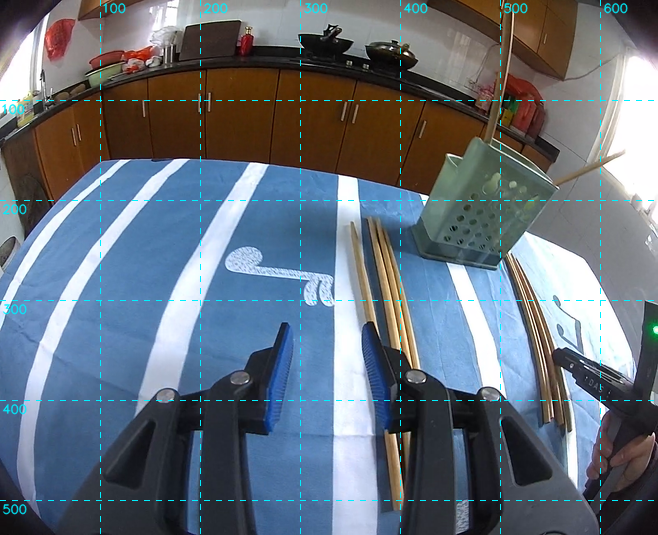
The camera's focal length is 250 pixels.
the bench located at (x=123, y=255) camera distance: 192 millimeters
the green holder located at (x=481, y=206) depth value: 219 millimeters
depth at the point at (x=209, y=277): 202 millimeters
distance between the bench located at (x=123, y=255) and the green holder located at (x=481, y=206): 367 millimeters
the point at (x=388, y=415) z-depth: 66 millimeters
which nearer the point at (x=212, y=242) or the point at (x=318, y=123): the point at (x=212, y=242)
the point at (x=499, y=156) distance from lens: 171 millimeters
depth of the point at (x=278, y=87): 1017 millimeters
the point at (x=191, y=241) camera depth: 224 millimeters
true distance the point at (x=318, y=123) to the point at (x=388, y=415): 1383 millimeters
